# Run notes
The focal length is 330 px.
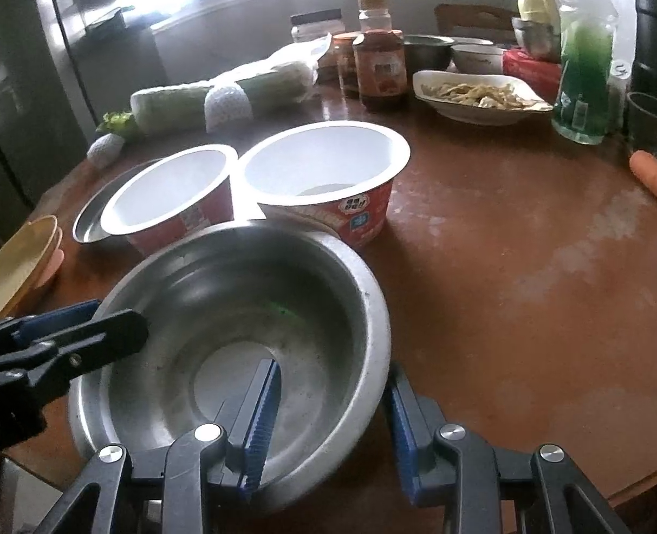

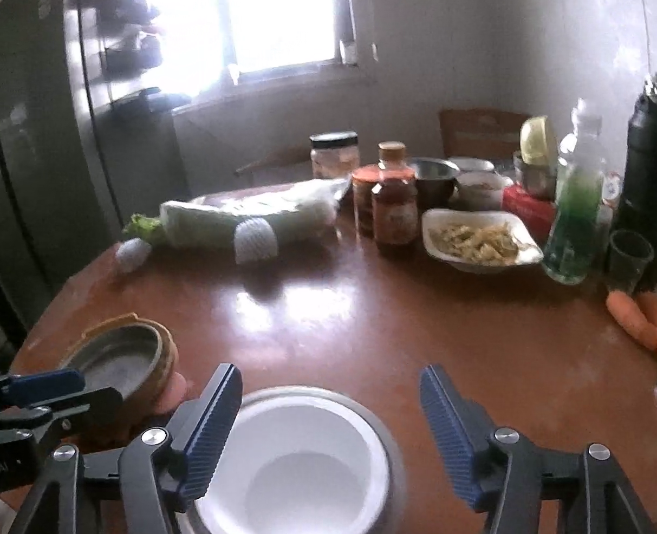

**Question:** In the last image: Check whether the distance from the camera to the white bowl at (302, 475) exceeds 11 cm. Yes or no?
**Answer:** Yes.

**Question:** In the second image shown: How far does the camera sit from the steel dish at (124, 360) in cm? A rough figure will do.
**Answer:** 30 cm.

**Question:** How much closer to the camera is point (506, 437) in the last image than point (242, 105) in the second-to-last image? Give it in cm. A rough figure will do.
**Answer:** 30 cm.

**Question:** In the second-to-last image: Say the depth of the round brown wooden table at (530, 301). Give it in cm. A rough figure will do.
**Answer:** 16 cm.

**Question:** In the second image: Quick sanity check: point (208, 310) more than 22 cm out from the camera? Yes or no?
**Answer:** Yes.

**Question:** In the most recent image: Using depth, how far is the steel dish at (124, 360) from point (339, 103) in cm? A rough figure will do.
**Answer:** 133 cm.

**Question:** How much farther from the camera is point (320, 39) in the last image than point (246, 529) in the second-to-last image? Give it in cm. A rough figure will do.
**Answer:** 117 cm.

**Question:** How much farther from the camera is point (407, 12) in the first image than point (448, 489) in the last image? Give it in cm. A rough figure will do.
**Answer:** 87 cm.

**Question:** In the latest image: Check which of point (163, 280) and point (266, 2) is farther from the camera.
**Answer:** Point (266, 2).

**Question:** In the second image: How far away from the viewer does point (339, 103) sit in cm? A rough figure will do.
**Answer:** 133 cm.

